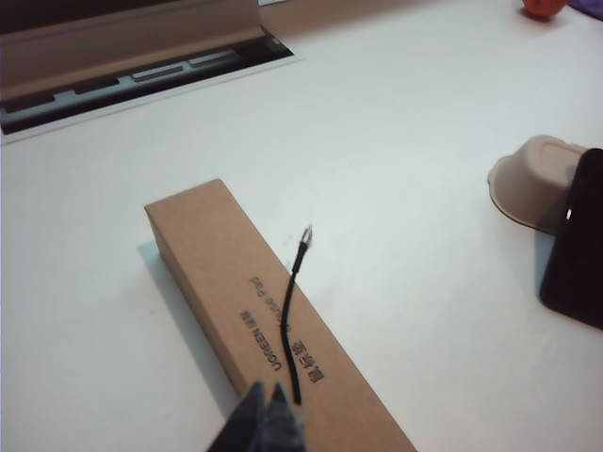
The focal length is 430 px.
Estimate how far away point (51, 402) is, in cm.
30.7
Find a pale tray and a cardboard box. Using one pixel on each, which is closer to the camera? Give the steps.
Pale tray: pixel (532, 180), depth ≈ 44.5 cm
Cardboard box: pixel (268, 330), depth ≈ 28.6 cm
Compare the depths: 28.6 < 44.5
Closer to the camera: cardboard box
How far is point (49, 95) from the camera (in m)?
0.52
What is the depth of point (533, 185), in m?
0.45
